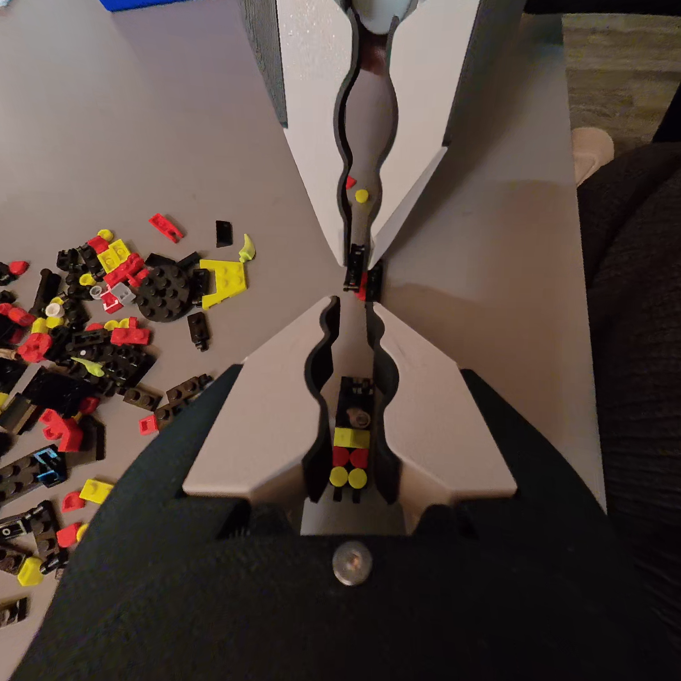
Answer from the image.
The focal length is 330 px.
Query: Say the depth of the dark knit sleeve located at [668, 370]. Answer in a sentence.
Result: Its depth is about 11 centimetres.
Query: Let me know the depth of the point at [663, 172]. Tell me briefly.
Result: Somewhere near 19 centimetres.
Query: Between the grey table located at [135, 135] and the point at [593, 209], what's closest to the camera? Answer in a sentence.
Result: Pretty sure it's the point at [593, 209].
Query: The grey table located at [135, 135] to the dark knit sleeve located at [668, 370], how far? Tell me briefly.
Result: Roughly 33 centimetres in a straight line.
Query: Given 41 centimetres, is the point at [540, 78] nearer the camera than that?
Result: yep
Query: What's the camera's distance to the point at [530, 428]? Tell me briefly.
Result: Approximately 7 centimetres.
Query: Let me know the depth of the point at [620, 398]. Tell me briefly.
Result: Roughly 13 centimetres from the viewpoint.
